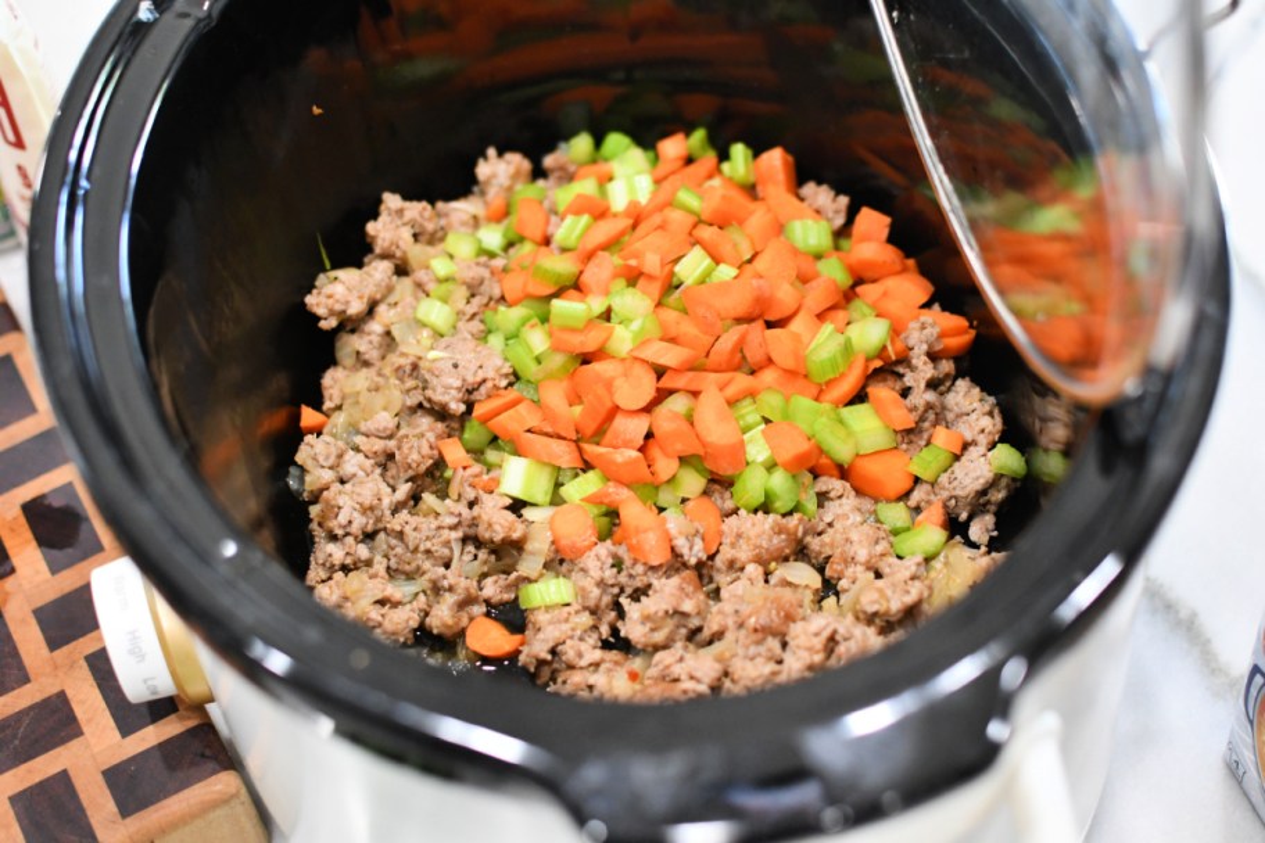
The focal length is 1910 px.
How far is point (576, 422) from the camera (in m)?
0.626
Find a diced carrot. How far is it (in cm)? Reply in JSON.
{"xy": [719, 433], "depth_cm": 61.1}
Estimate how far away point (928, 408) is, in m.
0.636
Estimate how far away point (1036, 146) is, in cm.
57.5
